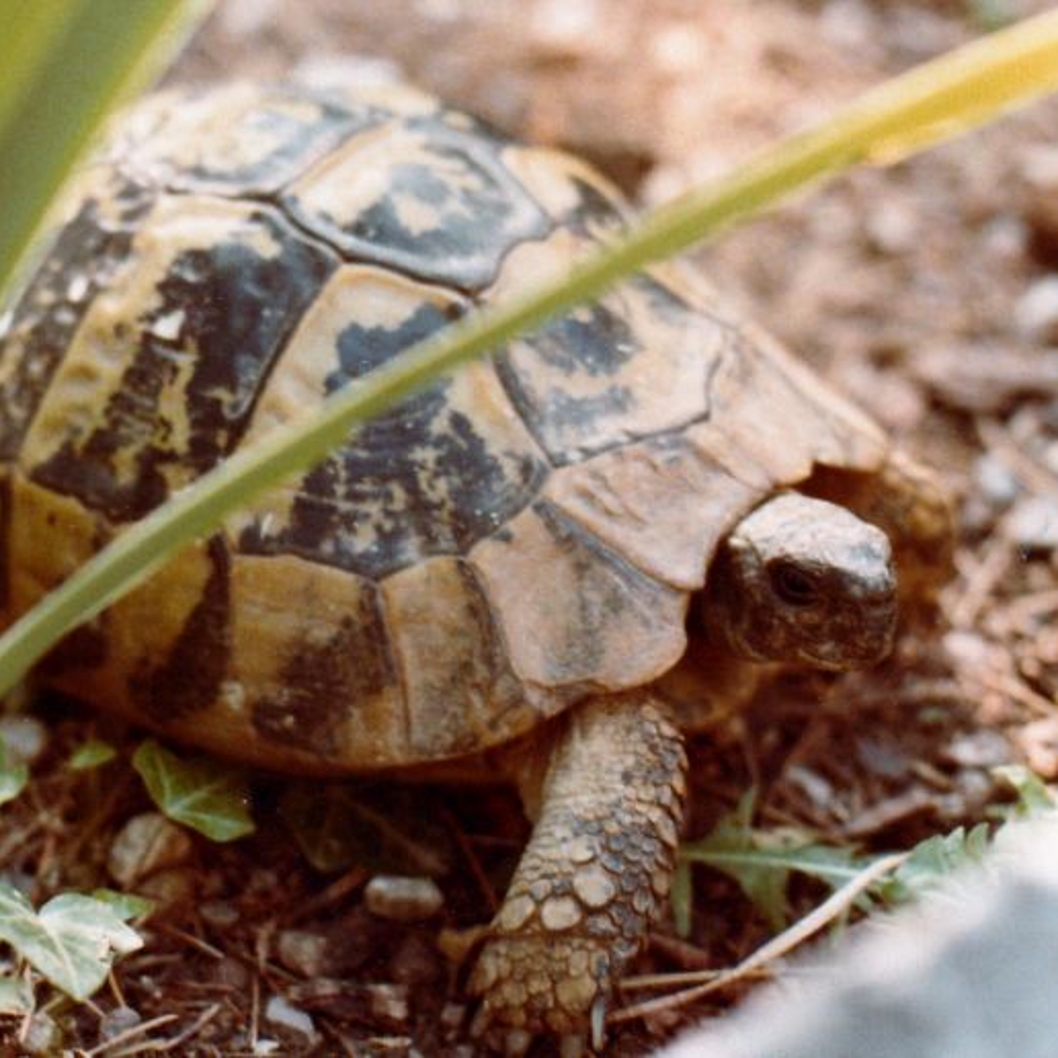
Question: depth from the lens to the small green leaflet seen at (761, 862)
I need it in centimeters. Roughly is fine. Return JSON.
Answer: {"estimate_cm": 38}

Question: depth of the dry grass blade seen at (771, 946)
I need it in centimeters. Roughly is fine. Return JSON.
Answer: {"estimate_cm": 36}

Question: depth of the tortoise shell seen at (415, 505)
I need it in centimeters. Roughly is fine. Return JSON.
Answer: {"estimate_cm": 37}

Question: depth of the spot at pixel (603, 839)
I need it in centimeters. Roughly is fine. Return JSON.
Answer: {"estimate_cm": 36}

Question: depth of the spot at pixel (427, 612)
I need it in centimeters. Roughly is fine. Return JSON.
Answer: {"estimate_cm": 37}

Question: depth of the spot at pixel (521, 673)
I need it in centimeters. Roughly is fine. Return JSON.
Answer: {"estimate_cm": 37}

